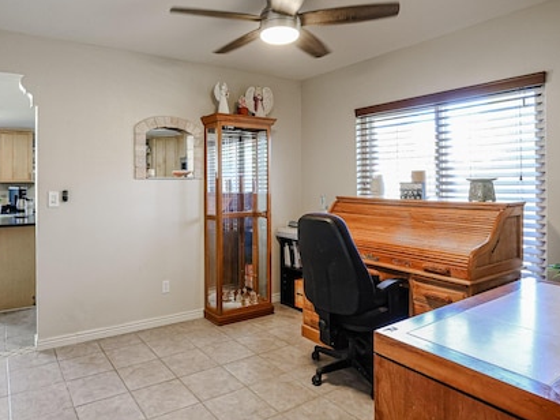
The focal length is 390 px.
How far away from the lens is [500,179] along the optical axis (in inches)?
118

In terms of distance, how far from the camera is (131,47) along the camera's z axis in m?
3.08

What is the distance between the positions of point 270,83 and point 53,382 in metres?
3.30

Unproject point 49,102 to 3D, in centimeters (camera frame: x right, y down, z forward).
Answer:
(-182, -84, 281)

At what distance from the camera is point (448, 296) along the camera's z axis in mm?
2477

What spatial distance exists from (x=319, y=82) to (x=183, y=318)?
9.11ft

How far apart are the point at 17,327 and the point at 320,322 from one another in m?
2.73

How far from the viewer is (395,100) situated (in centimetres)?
349

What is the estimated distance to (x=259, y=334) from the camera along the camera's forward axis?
3.43m

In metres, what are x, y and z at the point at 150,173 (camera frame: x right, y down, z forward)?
(-1.18, -0.33, 3.40)

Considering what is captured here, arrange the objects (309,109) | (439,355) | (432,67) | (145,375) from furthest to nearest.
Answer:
1. (309,109)
2. (432,67)
3. (145,375)
4. (439,355)

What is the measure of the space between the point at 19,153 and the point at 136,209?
3.70 metres

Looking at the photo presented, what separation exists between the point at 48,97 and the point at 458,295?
10.3 feet

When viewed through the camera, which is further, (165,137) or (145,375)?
(165,137)

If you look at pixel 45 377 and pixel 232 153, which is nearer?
pixel 45 377

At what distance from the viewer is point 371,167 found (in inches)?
149

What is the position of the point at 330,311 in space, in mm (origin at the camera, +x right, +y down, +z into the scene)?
(293, 620, 2553)

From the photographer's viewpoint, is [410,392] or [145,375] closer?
[410,392]

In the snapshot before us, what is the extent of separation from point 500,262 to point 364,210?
978 mm

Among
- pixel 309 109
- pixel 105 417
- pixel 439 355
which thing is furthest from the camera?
pixel 309 109

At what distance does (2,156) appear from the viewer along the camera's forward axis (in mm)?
5468

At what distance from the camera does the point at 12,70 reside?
8.62 ft

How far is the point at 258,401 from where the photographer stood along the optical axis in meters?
2.42
